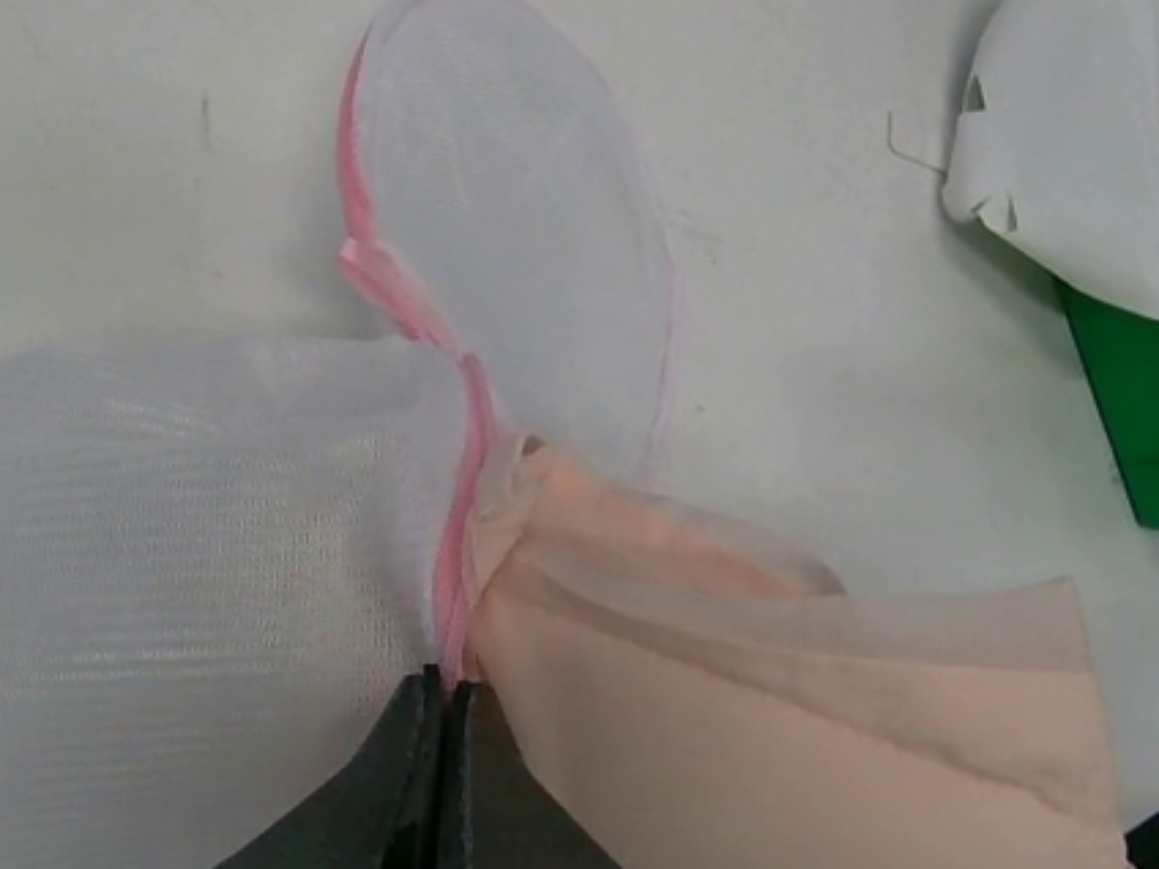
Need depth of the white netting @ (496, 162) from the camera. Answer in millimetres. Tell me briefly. The white netting @ (496, 162) is at a depth of 337 mm.
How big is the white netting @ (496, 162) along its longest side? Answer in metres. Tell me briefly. Along its longest axis, the white netting @ (496, 162) measures 0.150 m.
